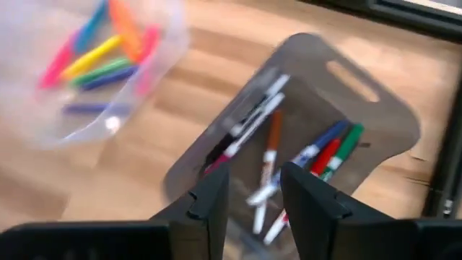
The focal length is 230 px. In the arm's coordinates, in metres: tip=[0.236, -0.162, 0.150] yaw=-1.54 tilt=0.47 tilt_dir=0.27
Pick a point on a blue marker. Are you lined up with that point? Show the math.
Blue marker: at (310, 151)
Spot straight below the gripper: (259, 159)
Gap right in the picture ≈ 0.055 m
Gap up in the picture ≈ 0.009 m
Picture right, in the arm's axes = (cos(yaw), sin(yaw)) = (cos(-1.54), sin(-1.54)) = (0.031, -1.000)
Picture up, in the arm's axes = (-sin(yaw), cos(yaw)) = (1.000, 0.031)
Move = gap right · picture right + gap up · picture up = 0.055 · (0.031, -1.000) + 0.009 · (1.000, 0.031) = (0.011, -0.055) m
New position = tip + move = (0.236, -0.162) + (0.011, -0.055) = (0.247, -0.217) m
Length of the move = √(0.011² + (-0.055)²) = 0.056 m
Lined up (within 0.02 m)? 0.056 ≥ 0.02, so no
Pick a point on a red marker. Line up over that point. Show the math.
Red marker: at (320, 165)
Spot straight below the gripper: (259, 159)
Gap right in the picture ≈ 0.065 m
Gap up in the picture ≈ -0.005 m
Picture right, in the arm's axes = (cos(yaw), sin(yaw)) = (cos(-1.54), sin(-1.54)) = (0.031, -1.000)
Picture up, in the arm's axes = (-sin(yaw), cos(yaw)) = (1.000, 0.031)
Move = gap right · picture right + gap up · picture up = 0.065 · (0.031, -1.000) + (-0.005) · (1.000, 0.031) = (-0.003, -0.065) m
New position = tip + move = (0.236, -0.162) + (-0.003, -0.065) = (0.233, -0.227) m
Length of the move = √((-0.003)² + (-0.065)²) = 0.065 m
Lined up before the move (within 0.02 m)? 0.065 ≥ 0.02, so no
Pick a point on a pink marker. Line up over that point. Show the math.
Pink marker: at (63, 58)
Spot straight below the gripper: (259, 159)
Gap right in the picture ≈ -0.243 m
Gap up in the picture ≈ 0.123 m
Picture right, in the arm's axes = (cos(yaw), sin(yaw)) = (cos(-1.54), sin(-1.54)) = (0.031, -1.000)
Picture up, in the arm's axes = (-sin(yaw), cos(yaw)) = (1.000, 0.031)
Move = gap right · picture right + gap up · picture up = -0.243 · (0.031, -1.000) + 0.123 · (1.000, 0.031) = (0.115, 0.247) m
New position = tip + move = (0.236, -0.162) + (0.115, 0.247) = (0.351, 0.085) m
Length of the move = √(0.115² + 0.247²) = 0.272 m
Lined up before the move (within 0.02 m)? 0.272 ≥ 0.02, so no
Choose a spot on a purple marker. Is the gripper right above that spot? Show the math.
Purple marker: at (120, 74)
Spot straight below the gripper: (259, 159)
Gap right in the picture ≈ -0.166 m
Gap up in the picture ≈ 0.099 m
Picture right, in the arm's axes = (cos(yaw), sin(yaw)) = (cos(-1.54), sin(-1.54)) = (0.031, -1.000)
Picture up, in the arm's axes = (-sin(yaw), cos(yaw)) = (1.000, 0.031)
Move = gap right · picture right + gap up · picture up = -0.166 · (0.031, -1.000) + 0.099 · (1.000, 0.031) = (0.094, 0.169) m
New position = tip + move = (0.236, -0.162) + (0.094, 0.169) = (0.330, 0.007) m
Length of the move = √(0.094² + 0.169²) = 0.193 m
Lined up (within 0.02 m)? 0.193 ≥ 0.02, so no
